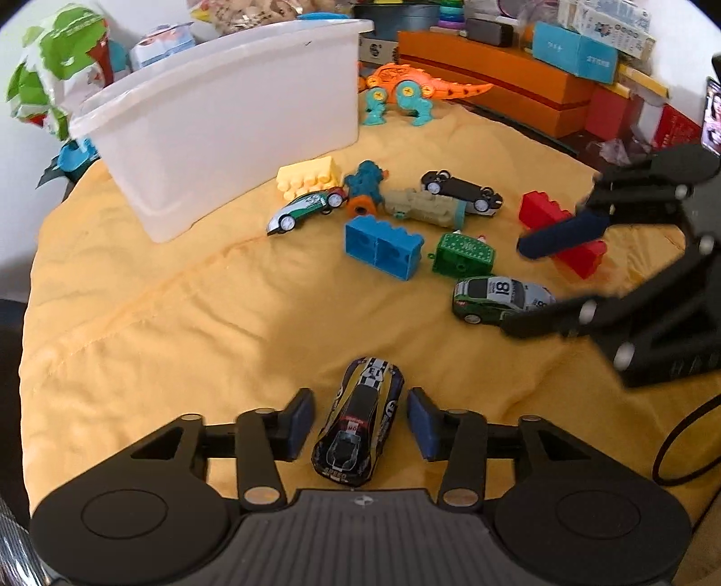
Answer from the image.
The distance separating the white plastic bin @ (225, 122) and the blue brick @ (383, 246) is roughly 0.161 meters.
The estimated depth of the green block @ (462, 255) from the camera is 0.189 meters.
Taking depth into account, the yellow cloth @ (158, 338) and the orange dinosaur toy @ (406, 93) are 0.336 meters apart.
The yellow brick @ (309, 178) and the surface at (221, 411) sit about 0.179 meters from each other.
The range from the camera to the yellow brick @ (309, 178) is 0.243 meters.
Relative to the camera, the orange dinosaur toy @ (406, 93) sits at a depth of 0.305 meters.
